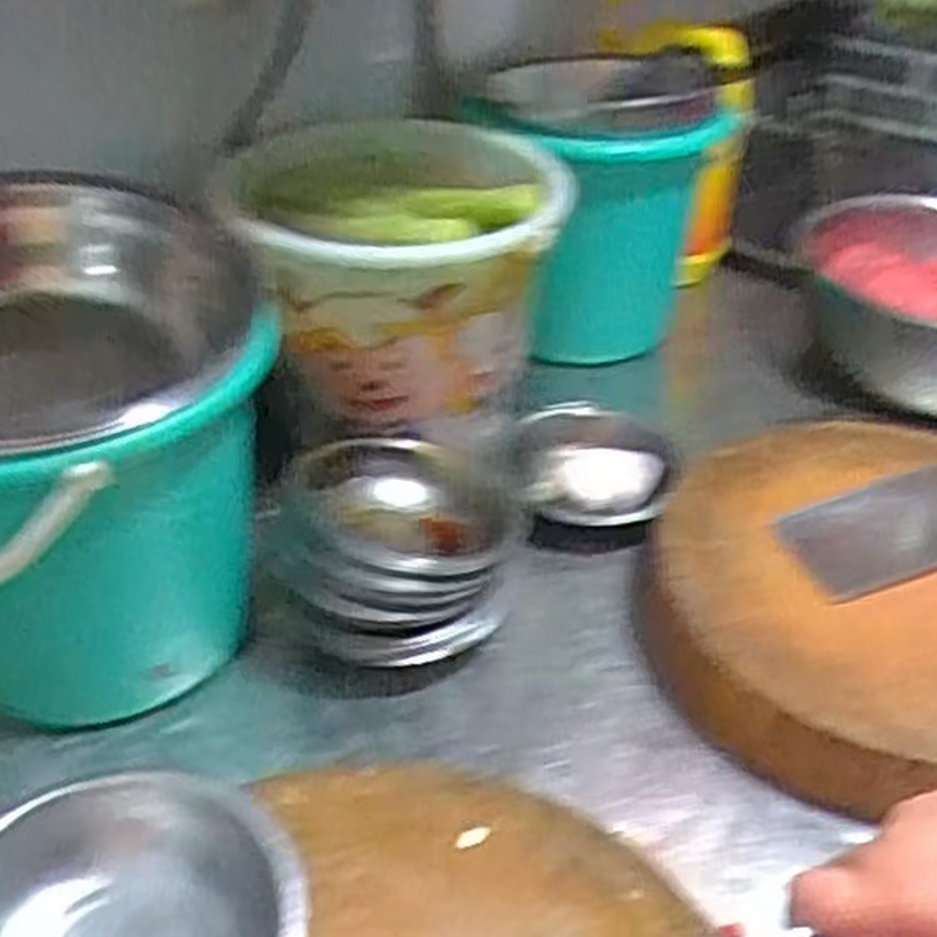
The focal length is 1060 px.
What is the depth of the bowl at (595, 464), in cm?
95.0
